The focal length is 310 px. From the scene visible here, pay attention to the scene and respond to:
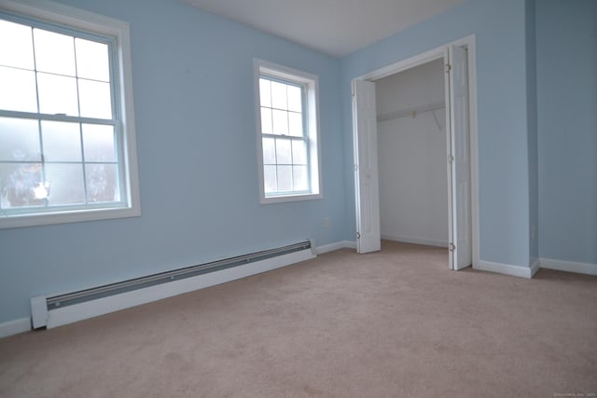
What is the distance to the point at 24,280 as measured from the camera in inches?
91.0

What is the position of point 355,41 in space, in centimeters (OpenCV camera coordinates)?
(76, -209, 418)

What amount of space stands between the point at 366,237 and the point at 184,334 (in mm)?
2861

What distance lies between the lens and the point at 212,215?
3326mm

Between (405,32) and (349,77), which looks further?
(349,77)

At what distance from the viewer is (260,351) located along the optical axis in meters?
1.92

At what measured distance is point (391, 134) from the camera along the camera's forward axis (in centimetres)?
531

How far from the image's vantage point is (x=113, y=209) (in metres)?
2.68

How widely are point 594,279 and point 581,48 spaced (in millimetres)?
2216

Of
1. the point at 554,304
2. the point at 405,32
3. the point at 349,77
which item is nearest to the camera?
the point at 554,304

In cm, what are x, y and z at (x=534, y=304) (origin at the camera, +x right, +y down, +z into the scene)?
(183, 81, 243)

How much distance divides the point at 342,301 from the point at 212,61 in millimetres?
2734

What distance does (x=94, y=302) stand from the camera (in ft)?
8.37

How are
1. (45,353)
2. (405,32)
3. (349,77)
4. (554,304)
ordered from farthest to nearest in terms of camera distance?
(349,77), (405,32), (554,304), (45,353)

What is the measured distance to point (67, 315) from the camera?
243 centimetres

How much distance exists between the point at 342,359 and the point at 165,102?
2.66 metres

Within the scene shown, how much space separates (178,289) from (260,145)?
180 centimetres

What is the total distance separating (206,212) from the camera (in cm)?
328

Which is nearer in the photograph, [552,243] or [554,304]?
[554,304]

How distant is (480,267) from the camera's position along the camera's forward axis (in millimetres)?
3361

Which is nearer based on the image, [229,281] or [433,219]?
[229,281]

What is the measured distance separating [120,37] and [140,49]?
0.55ft

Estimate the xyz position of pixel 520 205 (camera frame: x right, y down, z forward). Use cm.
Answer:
(217, 6, 306)
